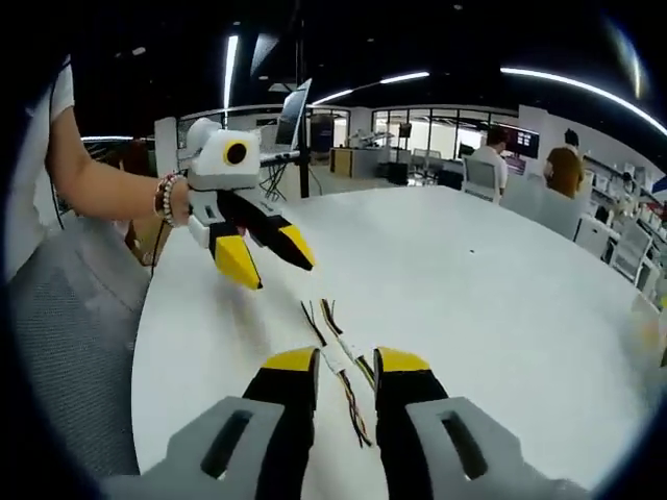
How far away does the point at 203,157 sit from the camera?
6.68 inches

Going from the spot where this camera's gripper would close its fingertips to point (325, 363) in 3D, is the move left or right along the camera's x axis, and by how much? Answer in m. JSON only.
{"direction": "left", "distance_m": 0.027}

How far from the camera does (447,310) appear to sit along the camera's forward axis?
0.258 m

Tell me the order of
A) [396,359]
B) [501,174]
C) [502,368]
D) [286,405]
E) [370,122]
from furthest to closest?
[370,122], [501,174], [502,368], [396,359], [286,405]

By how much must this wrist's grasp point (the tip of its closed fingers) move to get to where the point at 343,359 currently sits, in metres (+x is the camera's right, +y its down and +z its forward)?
(-0.010, 0.048, 0.074)

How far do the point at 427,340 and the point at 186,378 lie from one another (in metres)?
0.264

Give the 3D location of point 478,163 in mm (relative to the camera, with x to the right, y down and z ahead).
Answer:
(1360, -915, 1747)

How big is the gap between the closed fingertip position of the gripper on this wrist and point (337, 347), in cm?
9.8

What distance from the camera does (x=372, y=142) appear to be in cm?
493.5

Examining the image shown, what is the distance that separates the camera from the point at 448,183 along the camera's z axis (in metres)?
3.880

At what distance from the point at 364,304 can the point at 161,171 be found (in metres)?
6.436

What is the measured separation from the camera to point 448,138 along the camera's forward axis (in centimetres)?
465.2

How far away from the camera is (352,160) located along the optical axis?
462.1 centimetres

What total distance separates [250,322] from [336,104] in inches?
262.19

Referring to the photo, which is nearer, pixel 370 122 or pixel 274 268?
pixel 274 268

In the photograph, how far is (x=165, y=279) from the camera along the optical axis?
294 mm

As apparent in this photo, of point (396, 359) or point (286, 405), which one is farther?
point (396, 359)

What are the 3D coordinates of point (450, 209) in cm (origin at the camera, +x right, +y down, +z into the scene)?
(35.9, -14.9, 65.6)

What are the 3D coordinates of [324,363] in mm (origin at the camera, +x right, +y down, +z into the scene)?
(-17, 106, 198)

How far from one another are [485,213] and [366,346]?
2.327ft

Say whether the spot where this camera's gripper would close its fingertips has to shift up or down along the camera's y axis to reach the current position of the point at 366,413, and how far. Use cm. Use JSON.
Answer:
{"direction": "down", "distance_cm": 7.8}

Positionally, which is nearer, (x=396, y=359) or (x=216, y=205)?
(x=396, y=359)

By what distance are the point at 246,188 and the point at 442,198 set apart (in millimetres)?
767

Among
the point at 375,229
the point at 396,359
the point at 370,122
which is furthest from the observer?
the point at 370,122

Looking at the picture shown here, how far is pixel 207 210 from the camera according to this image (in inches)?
7.13

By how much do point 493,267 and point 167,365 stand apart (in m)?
0.526

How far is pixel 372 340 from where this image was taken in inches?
8.82
